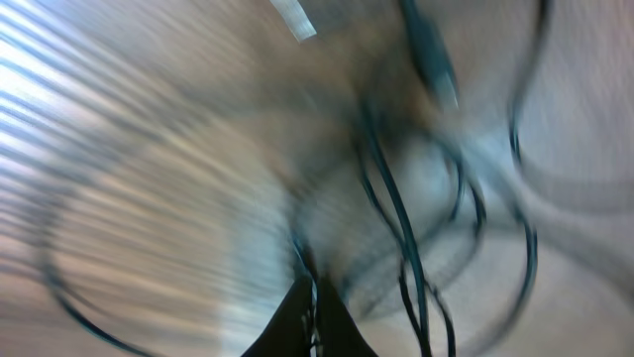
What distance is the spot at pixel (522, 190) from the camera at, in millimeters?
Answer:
The estimated depth of the spot at pixel (522, 190) from the camera is 212 millimeters.
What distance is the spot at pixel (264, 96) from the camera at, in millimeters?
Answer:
The estimated depth of the spot at pixel (264, 96) from the camera is 126 millimeters.
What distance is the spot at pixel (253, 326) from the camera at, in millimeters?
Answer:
The estimated depth of the spot at pixel (253, 326) from the camera is 213 millimeters.
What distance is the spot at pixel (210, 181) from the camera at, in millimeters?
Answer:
The estimated depth of the spot at pixel (210, 181) from the camera is 141 millimeters.
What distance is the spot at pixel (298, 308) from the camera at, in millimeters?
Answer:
The estimated depth of the spot at pixel (298, 308) from the camera is 72 millimeters.
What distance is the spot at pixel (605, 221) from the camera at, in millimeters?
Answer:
The estimated depth of the spot at pixel (605, 221) from the camera is 273 millimeters.
